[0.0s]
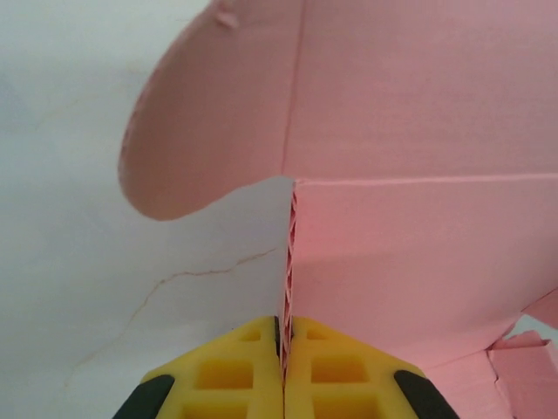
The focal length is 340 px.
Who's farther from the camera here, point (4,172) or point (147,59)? Point (147,59)
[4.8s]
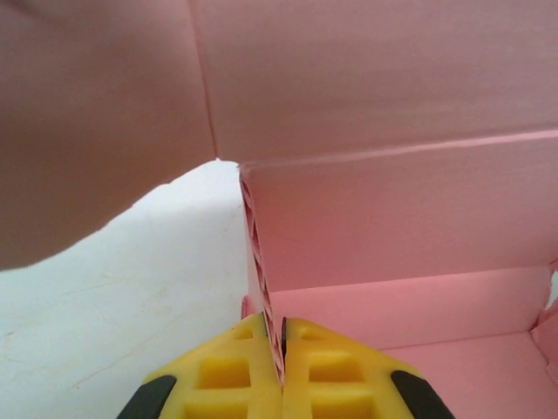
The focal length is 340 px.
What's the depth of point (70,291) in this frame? ~178mm
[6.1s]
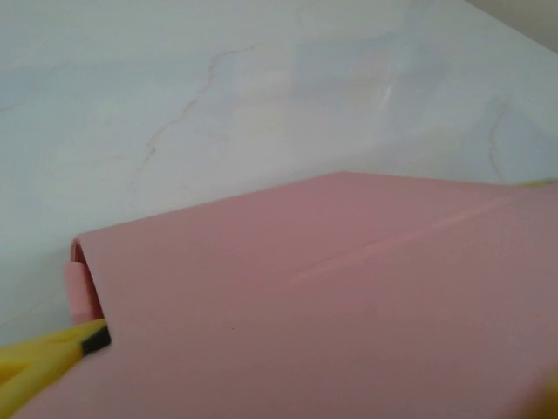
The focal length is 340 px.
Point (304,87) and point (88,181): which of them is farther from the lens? Point (304,87)
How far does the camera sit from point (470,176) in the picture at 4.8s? ~90mm
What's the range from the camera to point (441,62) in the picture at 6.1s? ~398mm
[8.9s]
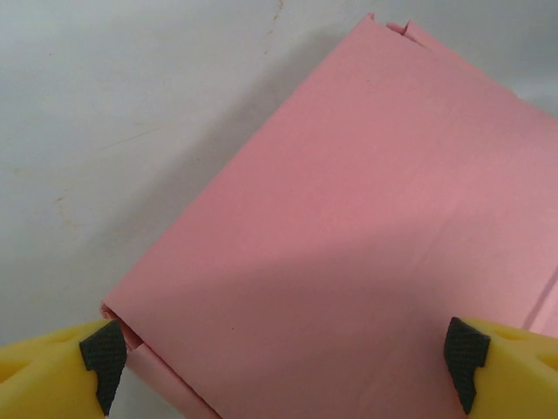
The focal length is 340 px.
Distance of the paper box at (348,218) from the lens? ~110mm
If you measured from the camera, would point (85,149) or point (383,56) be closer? Point (383,56)
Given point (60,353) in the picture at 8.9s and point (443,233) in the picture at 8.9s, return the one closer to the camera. Point (60,353) in the picture at 8.9s
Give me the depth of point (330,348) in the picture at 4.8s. ~72mm
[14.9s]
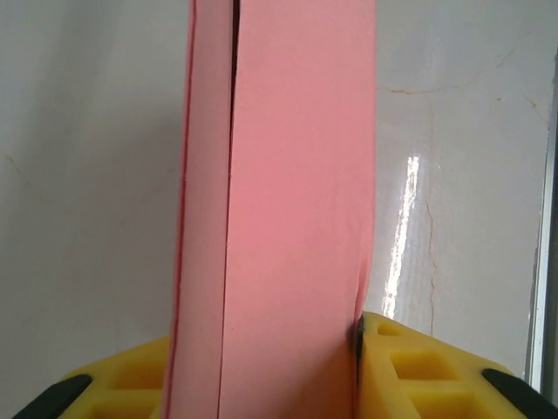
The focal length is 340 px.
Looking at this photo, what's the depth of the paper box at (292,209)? ~77mm
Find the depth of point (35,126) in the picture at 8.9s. ~150mm
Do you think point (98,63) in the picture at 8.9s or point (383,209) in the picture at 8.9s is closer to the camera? Point (383,209) in the picture at 8.9s
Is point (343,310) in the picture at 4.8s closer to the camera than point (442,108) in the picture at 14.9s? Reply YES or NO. YES
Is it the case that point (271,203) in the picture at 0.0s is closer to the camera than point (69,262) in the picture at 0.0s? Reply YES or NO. NO
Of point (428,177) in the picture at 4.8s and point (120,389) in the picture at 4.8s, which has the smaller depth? Point (428,177) in the picture at 4.8s
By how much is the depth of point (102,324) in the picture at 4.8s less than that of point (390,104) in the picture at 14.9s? 77mm
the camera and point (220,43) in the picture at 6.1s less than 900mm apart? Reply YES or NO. YES
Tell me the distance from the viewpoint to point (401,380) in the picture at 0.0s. ~60mm
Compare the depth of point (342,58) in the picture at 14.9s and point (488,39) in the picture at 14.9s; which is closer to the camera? Point (342,58) in the picture at 14.9s
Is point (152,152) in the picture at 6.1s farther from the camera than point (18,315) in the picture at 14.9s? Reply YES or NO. YES
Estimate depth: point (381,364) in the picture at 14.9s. ~67mm
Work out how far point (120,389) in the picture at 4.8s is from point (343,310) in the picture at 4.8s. ~103mm
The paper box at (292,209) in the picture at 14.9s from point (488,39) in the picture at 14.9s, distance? ~279mm
